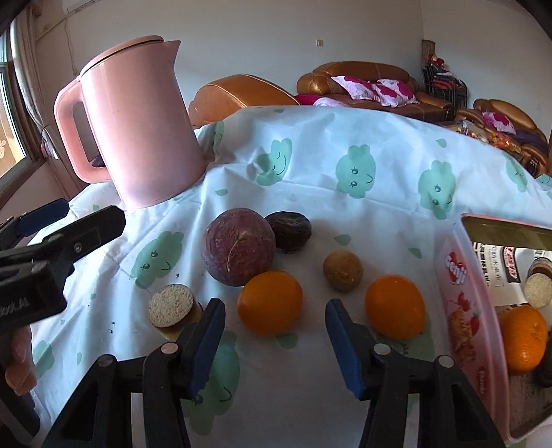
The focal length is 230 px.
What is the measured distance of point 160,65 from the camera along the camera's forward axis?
200mm

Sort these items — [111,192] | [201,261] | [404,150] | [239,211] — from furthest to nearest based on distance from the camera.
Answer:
[111,192], [404,150], [201,261], [239,211]

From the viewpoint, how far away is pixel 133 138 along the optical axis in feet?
0.735

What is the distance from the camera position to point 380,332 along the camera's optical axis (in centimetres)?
11.6

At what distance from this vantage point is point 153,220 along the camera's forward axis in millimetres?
239

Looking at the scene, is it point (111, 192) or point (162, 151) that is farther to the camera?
point (111, 192)

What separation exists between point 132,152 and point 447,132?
37.3 cm

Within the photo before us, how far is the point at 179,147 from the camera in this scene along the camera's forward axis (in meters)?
0.266

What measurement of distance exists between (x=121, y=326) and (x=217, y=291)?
85 mm

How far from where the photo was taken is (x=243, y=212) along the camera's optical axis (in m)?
0.141

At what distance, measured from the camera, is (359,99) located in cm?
185.3

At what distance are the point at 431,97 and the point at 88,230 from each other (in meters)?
3.758

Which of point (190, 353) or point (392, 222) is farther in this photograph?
point (392, 222)

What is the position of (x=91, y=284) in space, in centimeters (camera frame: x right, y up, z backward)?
(-18.3, -5.5, -16.8)

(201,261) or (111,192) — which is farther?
(111,192)

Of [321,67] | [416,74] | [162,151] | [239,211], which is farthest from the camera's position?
[416,74]

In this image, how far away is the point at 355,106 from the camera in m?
1.682

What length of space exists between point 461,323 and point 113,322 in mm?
248

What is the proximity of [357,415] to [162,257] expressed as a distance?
0.189m

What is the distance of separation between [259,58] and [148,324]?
99.73 inches

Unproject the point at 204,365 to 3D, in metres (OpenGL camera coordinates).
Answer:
(-0.028, -0.054, -0.073)

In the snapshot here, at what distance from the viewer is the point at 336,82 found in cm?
199.7

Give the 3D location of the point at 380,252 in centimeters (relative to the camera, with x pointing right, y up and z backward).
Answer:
(8.0, -2.0, -16.2)
